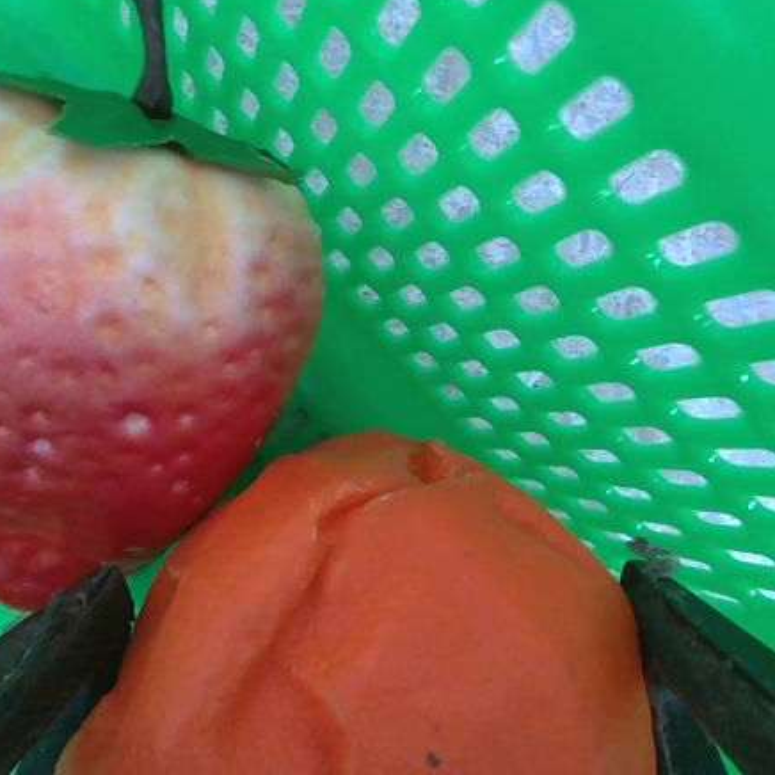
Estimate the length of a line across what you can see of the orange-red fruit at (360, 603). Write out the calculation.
Real size ≈ 5.5 cm
Edges: (146, 603), (626, 603)
Size in the image = 626 - 146 = 480 px
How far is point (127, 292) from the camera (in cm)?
7.4
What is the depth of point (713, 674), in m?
0.064
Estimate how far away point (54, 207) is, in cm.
7.2
